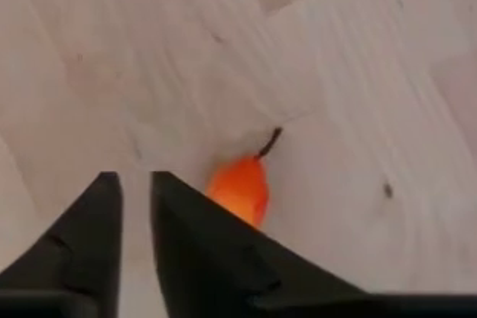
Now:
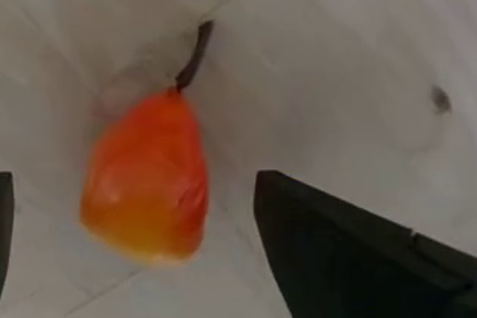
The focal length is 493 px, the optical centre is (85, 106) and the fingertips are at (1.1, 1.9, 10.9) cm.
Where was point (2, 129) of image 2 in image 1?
[163, 156]
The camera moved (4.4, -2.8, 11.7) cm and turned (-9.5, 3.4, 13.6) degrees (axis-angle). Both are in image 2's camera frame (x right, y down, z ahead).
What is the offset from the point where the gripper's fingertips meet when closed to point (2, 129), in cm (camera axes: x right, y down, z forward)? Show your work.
Match in image 1: (163, 156)
Lens distortion: small
With the camera's turn undone = (163, 156) rotated by (9.5, -3.4, -13.6) degrees = (133, 59)
Parallax in x = 133 − 2 = 131 px
Pixels from centre = 133 − 85 = 48 px
Depth = (focal length × move right − pixels from centre × move ahead) / parallax = (493 × 4.4 − 48 × 11.7) / 131 = (2169.2 − 561.6) / 131 = 1607.6 / 131 = 12.3 cm
Right of the camera = (x − centre x) × depth / focal length = (2 − 85) × 12.3 / 493 = -2.1 cm
Down from the camera = (y − centre y) × depth / focal length = (129 − 106) × 12.3 / 493 = 0.6 cm
From the fingertips = (right, down, depth) − fingertips = (-2.1, 0.6, 12.3) − (1.1, 1.9, 10.9) = (-3.2, -1.3, 1.4) cm
Between the fingers? no
